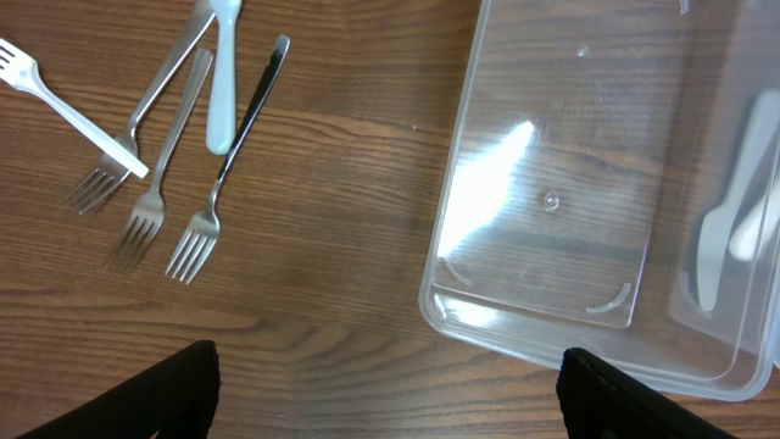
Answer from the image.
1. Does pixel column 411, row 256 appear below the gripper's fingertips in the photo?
No.
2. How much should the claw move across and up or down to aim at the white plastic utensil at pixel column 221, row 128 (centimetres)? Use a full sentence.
Aiming the tool tip at the white plastic utensil at pixel column 221, row 128 without moving forward requires 13.0 centimetres to the left and 0.3 centimetres up.
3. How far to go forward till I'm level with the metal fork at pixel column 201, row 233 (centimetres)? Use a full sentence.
The gripper's remaining advance to be level with the metal fork at pixel column 201, row 233 is 19.5 centimetres.
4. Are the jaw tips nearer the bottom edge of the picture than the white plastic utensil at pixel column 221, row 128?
Yes.
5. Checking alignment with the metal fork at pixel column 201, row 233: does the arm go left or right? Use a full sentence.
The metal fork at pixel column 201, row 233 lies to the gripper's left.
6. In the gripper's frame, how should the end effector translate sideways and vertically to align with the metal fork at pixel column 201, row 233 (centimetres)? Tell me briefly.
You'd move 14.4 centimetres to the left and 6.9 centimetres down.
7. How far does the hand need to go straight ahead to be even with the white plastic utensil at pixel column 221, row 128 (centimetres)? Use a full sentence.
Depth-wise, along the approach, the white plastic utensil at pixel column 221, row 128 lies in front of the fingers by 23.0 centimetres.
